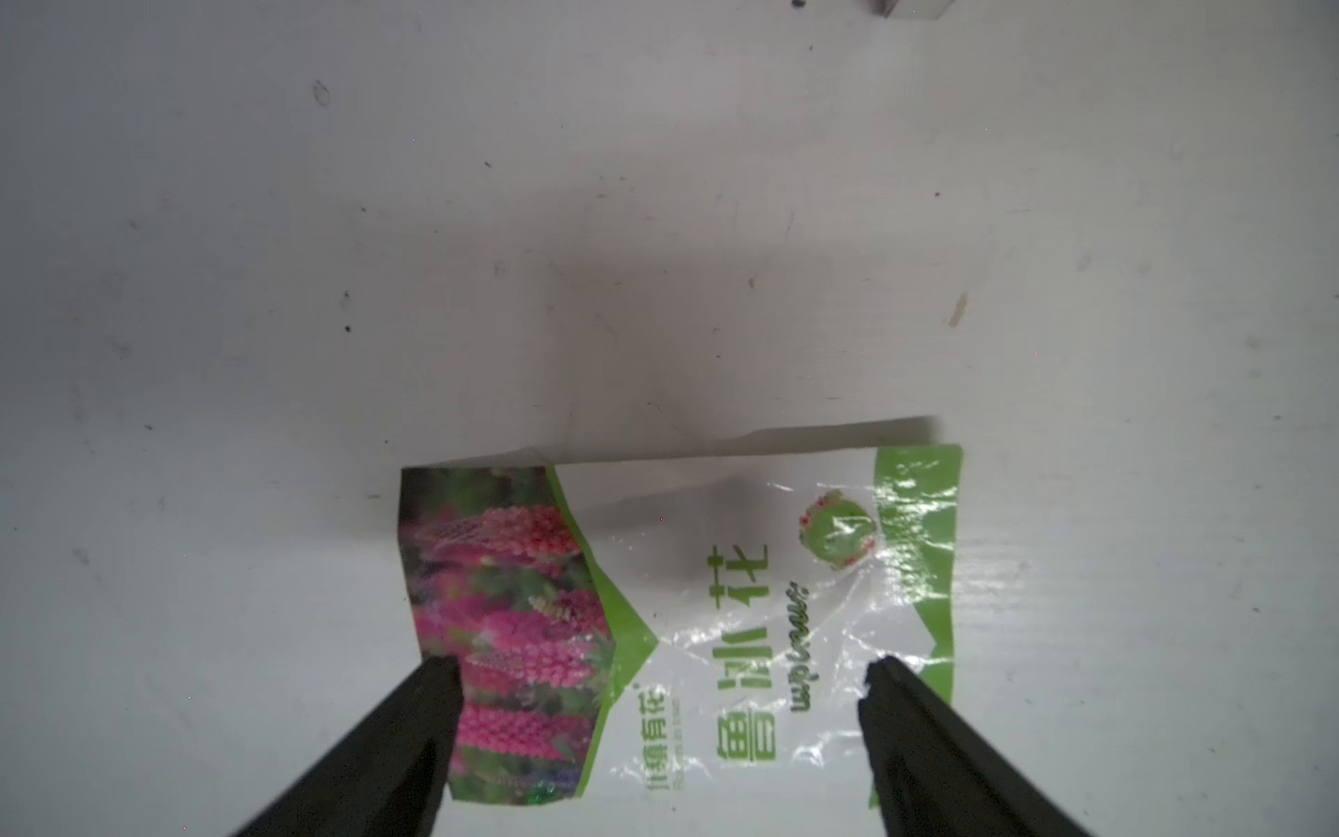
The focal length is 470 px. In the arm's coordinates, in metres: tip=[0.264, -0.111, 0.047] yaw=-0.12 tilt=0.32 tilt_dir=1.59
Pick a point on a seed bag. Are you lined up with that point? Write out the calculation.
Seed bag: at (667, 608)
Spot straight below the gripper: (667, 583)
Gap right in the image ≈ 0.000 m
Gap up in the image ≈ -0.007 m
Image right, in the arm's axes = (cos(yaw), sin(yaw)) = (cos(-0.12), sin(-0.12)) = (0.993, -0.120)
Image up, in the arm's axes = (-sin(yaw), cos(yaw)) = (0.120, 0.993)
Move = gap right · image right + gap up · image up = 0.000 · (0.993, -0.120) + (-0.007) · (0.120, 0.993) = (-0.001, -0.007) m
Goal = tip + move = (0.264, -0.111) + (-0.001, -0.007) = (0.263, -0.118) m
Distance to move = √((-0.001)² + (-0.007)²) = 0.007 m
Lined up (within 0.02 m)? 0.007 < 0.02, so yes
